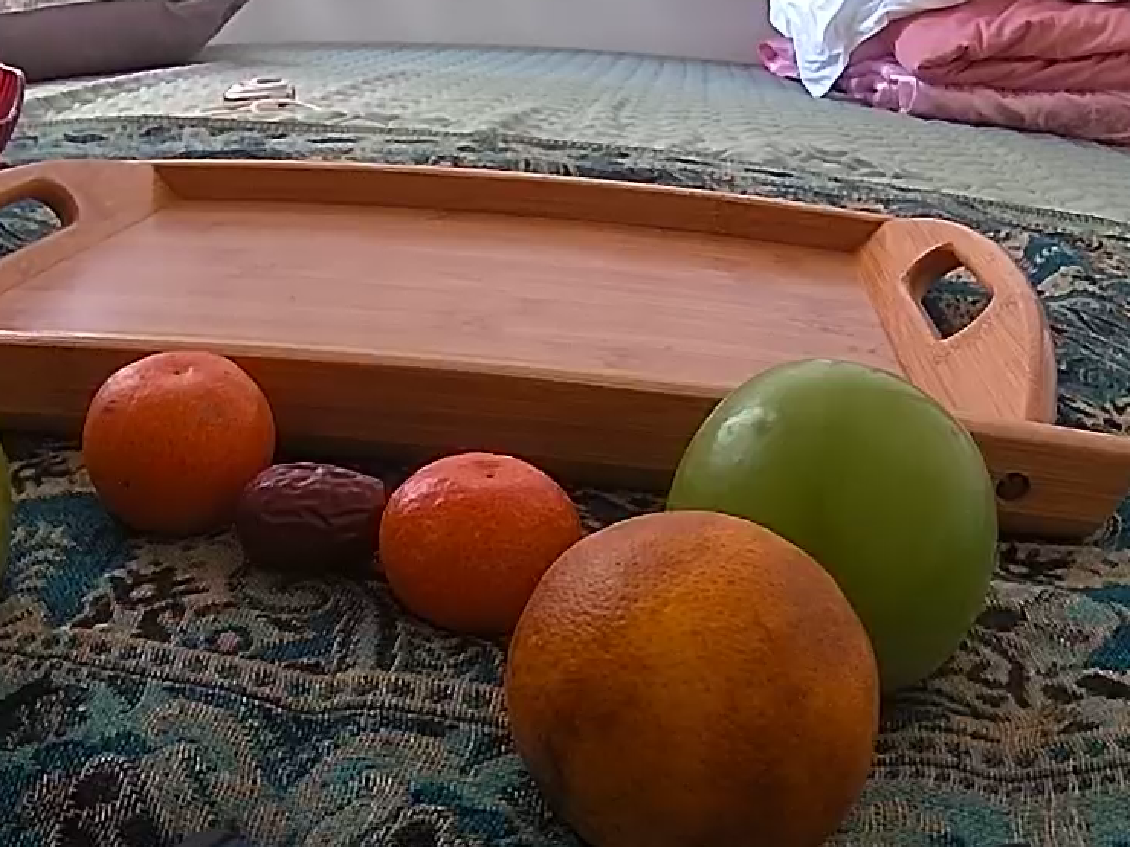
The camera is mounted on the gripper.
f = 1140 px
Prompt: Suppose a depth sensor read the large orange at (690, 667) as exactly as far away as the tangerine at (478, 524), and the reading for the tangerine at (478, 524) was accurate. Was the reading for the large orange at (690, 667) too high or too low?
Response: too high

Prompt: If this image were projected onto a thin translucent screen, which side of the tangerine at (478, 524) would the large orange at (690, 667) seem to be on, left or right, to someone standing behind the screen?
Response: left

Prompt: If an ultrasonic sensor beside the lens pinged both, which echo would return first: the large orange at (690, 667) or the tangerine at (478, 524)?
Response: the large orange

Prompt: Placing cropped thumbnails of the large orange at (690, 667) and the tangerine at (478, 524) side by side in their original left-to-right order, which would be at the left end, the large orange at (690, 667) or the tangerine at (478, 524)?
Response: the tangerine

